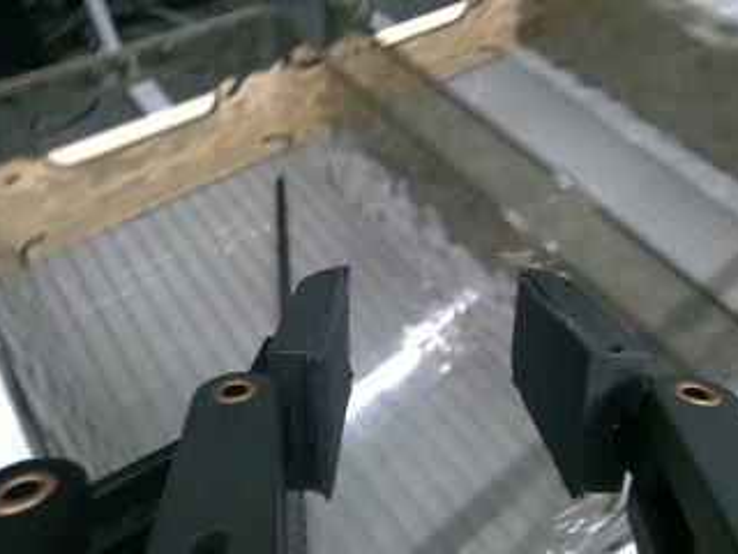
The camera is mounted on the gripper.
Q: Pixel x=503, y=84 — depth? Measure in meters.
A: The distance from the camera to pixel x=503, y=84 is 0.343 m.
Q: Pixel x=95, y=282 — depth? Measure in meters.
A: The distance from the camera to pixel x=95, y=282 is 0.243 m.
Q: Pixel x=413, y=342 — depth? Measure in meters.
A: The distance from the camera to pixel x=413, y=342 is 0.229 m.
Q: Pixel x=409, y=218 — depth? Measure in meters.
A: The distance from the camera to pixel x=409, y=218 is 0.231 m.
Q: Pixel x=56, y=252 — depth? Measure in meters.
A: The distance from the camera to pixel x=56, y=252 is 0.252 m.
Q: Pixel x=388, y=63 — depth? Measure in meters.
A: The distance from the camera to pixel x=388, y=63 is 0.233 m.
